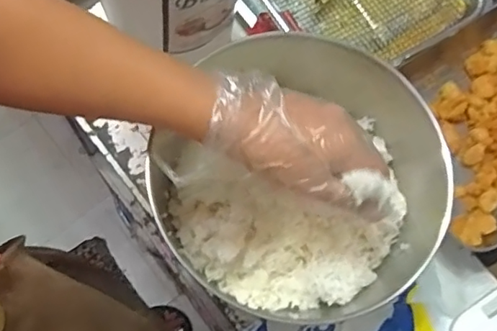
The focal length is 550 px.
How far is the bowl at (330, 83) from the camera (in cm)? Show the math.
Opposite edges: (144, 178), (453, 178)
Physical size ~ 26.6 cm
Size in pixels = 453 - 144 = 309 px
Depth = focal length * physical size / size in pixels = 550 * 26.6 / 309 = 47.3 cm
